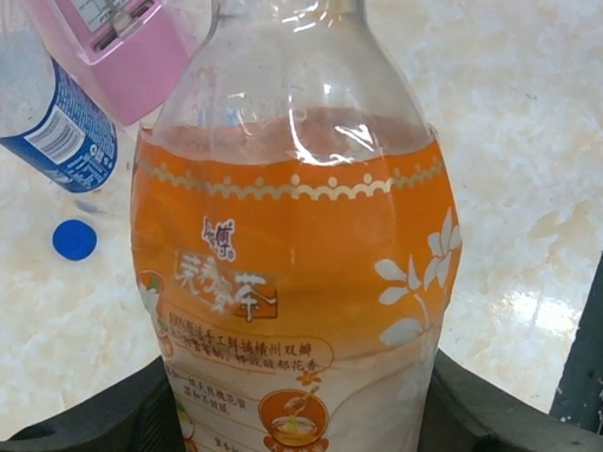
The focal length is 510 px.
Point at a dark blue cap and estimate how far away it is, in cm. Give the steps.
Pixel: (74, 241)
Edge pixels: (59, 224), (89, 254)
Span in the image = sqrt((89 - 59)^2 + (254 - 224)^2) = 42 px
True span ≈ 3.2 cm
Depth = focal length * true span / span in the image = 510 * 3.2 / 42 = 38.9 cm
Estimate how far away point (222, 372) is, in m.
0.084
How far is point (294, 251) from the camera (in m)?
0.072
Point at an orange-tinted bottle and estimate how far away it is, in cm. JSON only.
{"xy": [295, 282], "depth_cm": 7.3}
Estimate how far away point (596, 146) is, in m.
0.382
